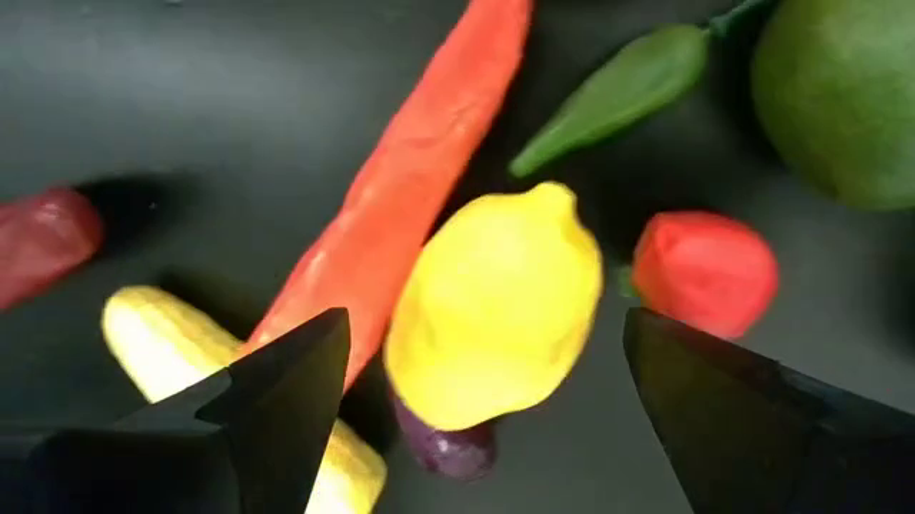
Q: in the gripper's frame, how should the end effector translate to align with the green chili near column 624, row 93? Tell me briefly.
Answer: Roughly 3.1 cm to the right and 5.3 cm up.
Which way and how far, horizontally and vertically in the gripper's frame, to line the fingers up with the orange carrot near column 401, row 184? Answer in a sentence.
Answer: Aligning the claw with the orange carrot near column 401, row 184 in the gripper frame takes 2.5 cm to the left and 3.0 cm up.
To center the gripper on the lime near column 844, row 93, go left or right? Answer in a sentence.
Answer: The answer is right.
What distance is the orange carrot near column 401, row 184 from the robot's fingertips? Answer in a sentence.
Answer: It's 4.7 cm.
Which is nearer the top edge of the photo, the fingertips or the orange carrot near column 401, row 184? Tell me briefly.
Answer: The orange carrot near column 401, row 184 is closer to the top edge than the fingertips.
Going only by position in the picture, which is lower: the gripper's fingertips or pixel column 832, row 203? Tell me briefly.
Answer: The gripper's fingertips are lower in the picture.
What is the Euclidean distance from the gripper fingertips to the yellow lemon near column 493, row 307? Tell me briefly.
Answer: My estimate: 0.7 cm.
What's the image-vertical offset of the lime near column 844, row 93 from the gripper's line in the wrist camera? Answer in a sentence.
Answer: That's 5.4 cm up, gripper frame.
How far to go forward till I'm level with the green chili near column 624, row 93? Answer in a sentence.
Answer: That'd be 2.5 cm.
